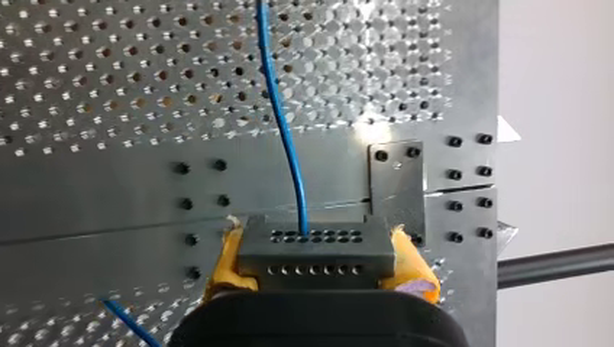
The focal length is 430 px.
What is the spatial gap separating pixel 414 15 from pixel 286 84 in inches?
4.95

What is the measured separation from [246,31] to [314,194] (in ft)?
0.48

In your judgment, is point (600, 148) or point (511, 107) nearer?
point (511, 107)

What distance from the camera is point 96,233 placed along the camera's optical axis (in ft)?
1.17

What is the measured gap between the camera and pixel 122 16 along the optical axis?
333 mm

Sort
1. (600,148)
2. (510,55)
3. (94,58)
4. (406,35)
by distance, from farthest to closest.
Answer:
1. (600,148)
2. (510,55)
3. (406,35)
4. (94,58)

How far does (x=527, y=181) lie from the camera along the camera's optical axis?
17.76 inches

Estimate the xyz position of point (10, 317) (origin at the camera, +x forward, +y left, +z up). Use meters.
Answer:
(0.354, 0.242, -0.107)

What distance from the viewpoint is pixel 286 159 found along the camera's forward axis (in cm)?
37.4

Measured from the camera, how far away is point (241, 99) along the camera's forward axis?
36.3 centimetres

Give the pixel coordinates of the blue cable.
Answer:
[281, 123]

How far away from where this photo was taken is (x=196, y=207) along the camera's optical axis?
36.6 cm

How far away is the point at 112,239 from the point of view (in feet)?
1.18

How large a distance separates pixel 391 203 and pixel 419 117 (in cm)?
8.0

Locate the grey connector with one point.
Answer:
[316,242]

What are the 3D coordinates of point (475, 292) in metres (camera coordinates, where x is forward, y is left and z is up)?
(0.429, -0.163, -0.105)

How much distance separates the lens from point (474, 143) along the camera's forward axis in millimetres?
403

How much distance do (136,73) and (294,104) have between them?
12.7 centimetres

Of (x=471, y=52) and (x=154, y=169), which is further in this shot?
(x=471, y=52)
